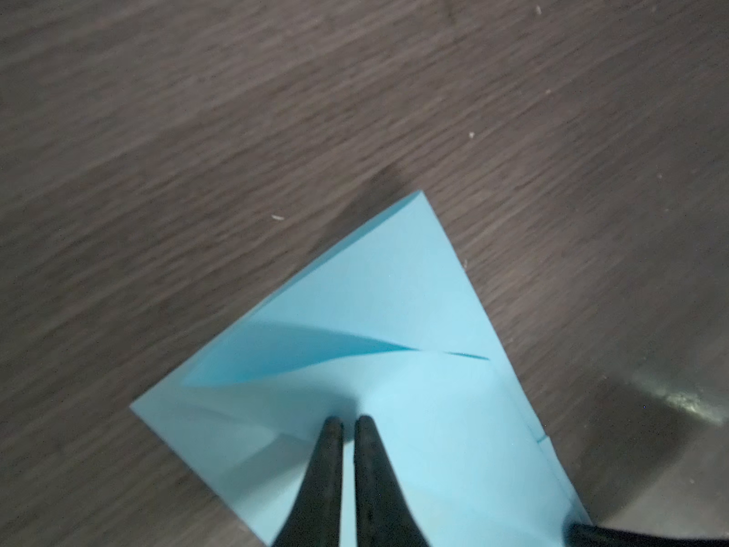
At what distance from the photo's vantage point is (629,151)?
0.123 m

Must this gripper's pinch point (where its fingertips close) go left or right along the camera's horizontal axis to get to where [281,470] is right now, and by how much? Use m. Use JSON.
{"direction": "left", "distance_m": 0.019}

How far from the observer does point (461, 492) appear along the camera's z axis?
11.9 centimetres

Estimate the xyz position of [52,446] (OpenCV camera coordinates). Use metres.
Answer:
(-0.078, 0.040, 0.073)

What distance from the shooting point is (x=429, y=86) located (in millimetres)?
92

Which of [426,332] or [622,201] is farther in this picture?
[622,201]

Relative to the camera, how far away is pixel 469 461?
11.8cm

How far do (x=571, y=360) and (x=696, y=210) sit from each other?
86mm

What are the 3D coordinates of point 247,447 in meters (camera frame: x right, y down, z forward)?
(-0.035, 0.048, 0.090)

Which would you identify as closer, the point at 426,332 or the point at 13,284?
the point at 13,284

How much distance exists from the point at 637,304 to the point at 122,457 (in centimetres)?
19.3

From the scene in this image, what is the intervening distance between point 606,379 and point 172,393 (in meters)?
0.166

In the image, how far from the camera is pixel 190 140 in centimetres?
7.3

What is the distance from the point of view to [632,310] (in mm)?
138

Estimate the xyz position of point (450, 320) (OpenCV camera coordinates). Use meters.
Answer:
(0.029, 0.015, 0.106)

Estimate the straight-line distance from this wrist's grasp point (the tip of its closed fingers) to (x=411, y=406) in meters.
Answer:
0.025

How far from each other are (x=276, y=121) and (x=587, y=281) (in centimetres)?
12.7

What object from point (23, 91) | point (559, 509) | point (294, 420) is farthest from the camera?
point (559, 509)

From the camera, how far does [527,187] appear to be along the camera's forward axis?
0.110 metres

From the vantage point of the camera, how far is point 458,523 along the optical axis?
121 mm

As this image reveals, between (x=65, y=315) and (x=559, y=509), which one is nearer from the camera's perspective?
(x=65, y=315)

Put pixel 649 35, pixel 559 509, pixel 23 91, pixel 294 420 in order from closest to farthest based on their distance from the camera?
pixel 23 91 < pixel 294 420 < pixel 649 35 < pixel 559 509

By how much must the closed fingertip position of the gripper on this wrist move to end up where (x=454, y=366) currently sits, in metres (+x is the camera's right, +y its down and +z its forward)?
(0.038, -0.018, 0.013)

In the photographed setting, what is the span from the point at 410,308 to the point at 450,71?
0.070 m

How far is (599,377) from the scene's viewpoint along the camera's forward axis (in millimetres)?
137

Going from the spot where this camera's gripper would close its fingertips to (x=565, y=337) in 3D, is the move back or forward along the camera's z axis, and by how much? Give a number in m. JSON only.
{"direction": "forward", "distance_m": 0.031}
